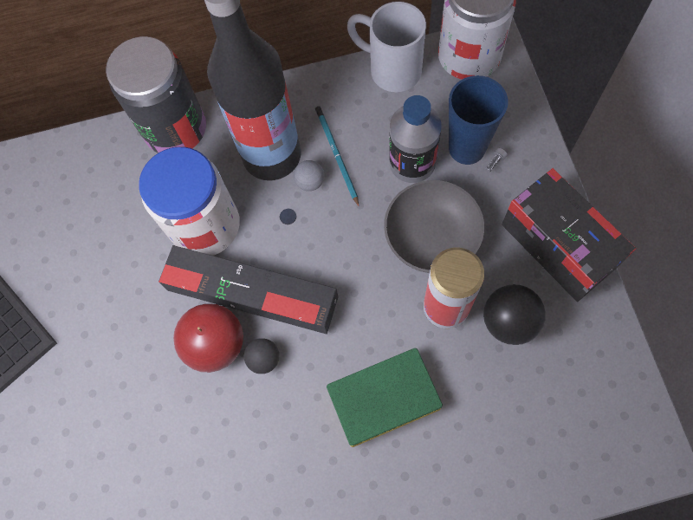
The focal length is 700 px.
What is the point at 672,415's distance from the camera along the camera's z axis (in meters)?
0.761

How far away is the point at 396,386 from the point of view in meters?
0.761

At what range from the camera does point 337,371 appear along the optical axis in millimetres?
795

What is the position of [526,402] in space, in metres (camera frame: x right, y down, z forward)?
(0.199, 0.158, 0.773)

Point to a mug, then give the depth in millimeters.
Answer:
(397, 32), 896 millimeters

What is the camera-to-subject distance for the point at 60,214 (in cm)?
87.7

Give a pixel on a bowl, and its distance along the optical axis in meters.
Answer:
(432, 223), 0.844 meters

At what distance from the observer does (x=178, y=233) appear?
0.768 metres

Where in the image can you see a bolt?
(496, 159)

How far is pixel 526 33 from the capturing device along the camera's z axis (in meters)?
1.757

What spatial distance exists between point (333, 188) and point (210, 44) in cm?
61.6

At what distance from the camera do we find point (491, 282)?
0.820 metres

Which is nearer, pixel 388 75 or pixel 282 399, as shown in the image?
pixel 282 399

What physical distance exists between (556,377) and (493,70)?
39.7 centimetres

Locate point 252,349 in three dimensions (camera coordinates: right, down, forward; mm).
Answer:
(-103, 99, 769)

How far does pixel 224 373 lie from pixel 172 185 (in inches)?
8.71

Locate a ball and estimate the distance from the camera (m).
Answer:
(262, 356), 0.765 m

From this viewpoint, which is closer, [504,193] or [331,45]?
[504,193]

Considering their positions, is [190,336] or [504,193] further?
[504,193]

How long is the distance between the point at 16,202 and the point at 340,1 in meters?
0.723

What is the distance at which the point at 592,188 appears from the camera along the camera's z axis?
55.25 inches
